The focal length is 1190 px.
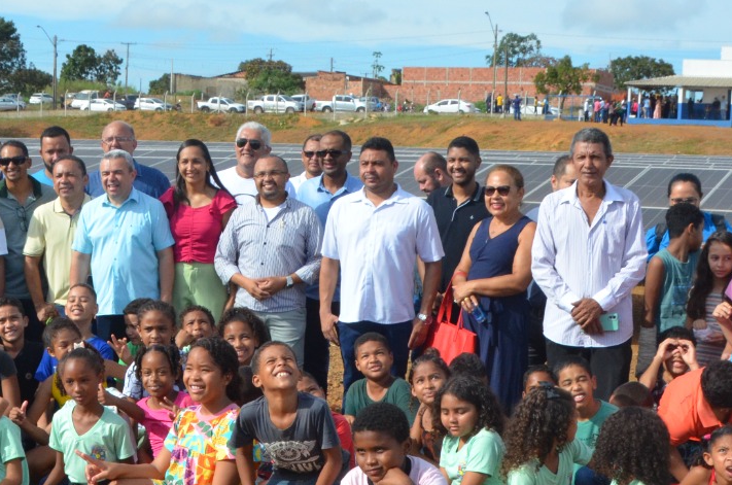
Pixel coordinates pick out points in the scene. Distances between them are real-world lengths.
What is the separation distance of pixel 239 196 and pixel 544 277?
2.06 meters

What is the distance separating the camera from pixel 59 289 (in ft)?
23.6

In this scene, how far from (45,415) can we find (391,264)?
209 centimetres

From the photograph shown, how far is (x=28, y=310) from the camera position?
7.49 meters

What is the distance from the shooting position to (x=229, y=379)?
548 cm

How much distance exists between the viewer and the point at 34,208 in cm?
749

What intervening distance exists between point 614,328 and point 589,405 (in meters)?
0.77

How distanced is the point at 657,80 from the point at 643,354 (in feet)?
189

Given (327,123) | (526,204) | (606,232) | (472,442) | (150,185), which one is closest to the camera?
(472,442)

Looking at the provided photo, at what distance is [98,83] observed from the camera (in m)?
76.2

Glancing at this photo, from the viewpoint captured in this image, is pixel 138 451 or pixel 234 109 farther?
pixel 234 109

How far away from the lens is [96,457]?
18.2 feet

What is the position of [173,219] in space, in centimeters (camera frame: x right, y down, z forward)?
(-118, -14, 719)

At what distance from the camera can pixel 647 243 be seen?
25.5 ft

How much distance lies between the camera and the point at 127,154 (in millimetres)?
6955

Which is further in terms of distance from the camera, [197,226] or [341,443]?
[197,226]

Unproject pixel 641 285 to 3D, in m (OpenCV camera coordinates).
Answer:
(1.58, 0.25, 7.01)

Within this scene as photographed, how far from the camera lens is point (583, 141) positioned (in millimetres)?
6520

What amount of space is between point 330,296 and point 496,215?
1046 mm

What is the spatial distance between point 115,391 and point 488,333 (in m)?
2.12

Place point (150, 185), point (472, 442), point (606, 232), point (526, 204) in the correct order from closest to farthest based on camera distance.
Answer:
point (472, 442) → point (606, 232) → point (150, 185) → point (526, 204)

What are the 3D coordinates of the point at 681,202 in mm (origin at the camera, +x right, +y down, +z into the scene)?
(2002, -251, 7830)

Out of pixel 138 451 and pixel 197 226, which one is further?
pixel 197 226
